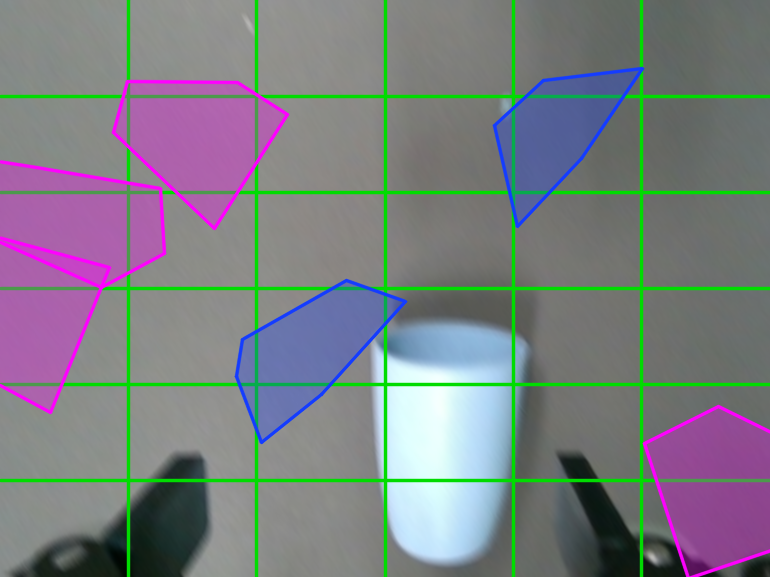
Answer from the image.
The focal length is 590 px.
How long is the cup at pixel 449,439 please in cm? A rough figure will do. approx. 12 centimetres
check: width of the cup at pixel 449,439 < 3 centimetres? no
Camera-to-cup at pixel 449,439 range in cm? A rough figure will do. approx. 26 centimetres
